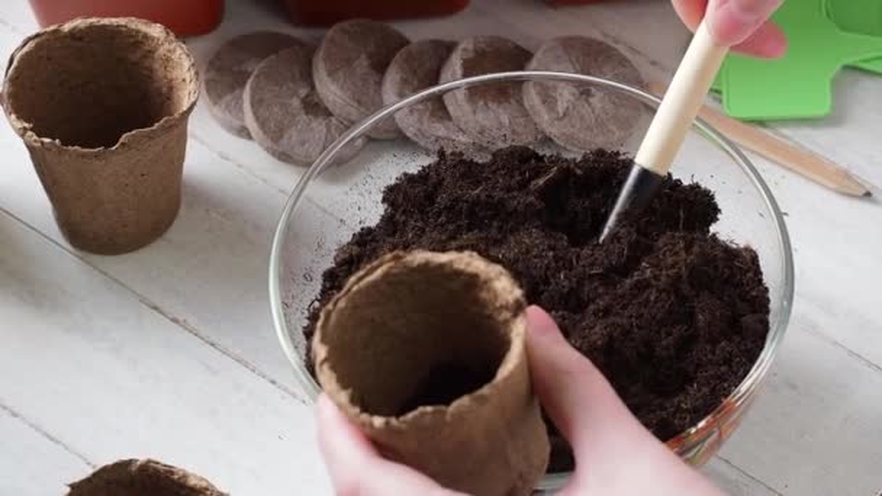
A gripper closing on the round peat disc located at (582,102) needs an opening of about 0.048 m.
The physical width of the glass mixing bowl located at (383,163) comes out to 0.177 m.
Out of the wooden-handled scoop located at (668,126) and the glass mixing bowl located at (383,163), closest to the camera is the wooden-handled scoop.
